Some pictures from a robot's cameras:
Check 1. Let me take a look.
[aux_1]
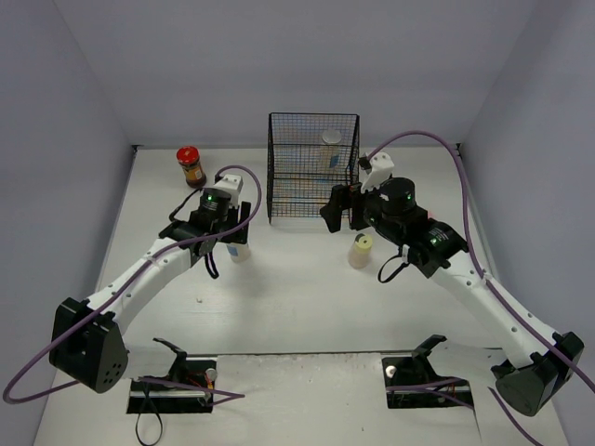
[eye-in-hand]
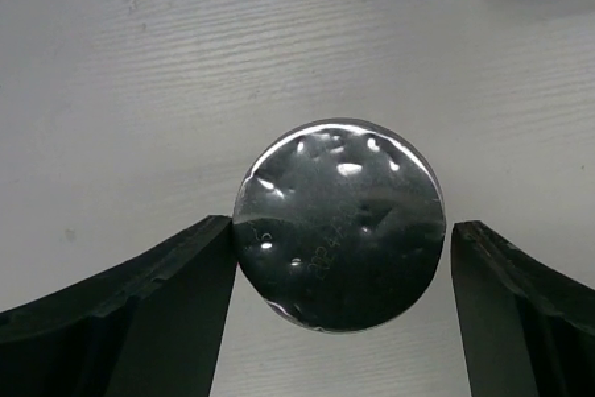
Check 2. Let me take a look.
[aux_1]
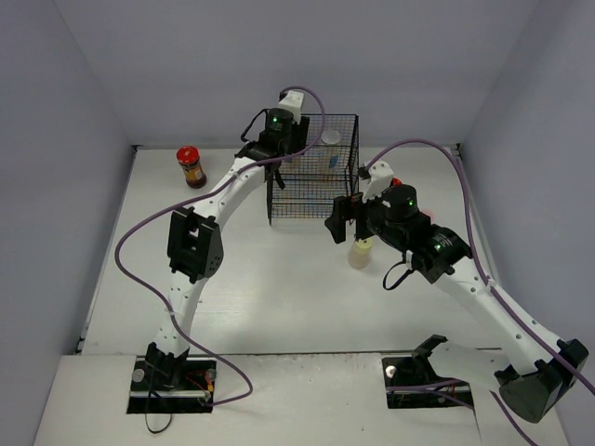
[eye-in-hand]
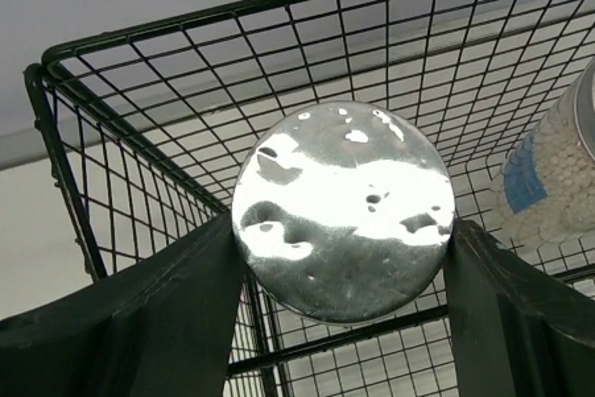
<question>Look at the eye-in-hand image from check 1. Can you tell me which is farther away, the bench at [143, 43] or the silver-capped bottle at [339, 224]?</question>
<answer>The bench.</answer>
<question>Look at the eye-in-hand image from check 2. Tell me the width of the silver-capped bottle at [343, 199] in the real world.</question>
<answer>Roughly 55mm.</answer>
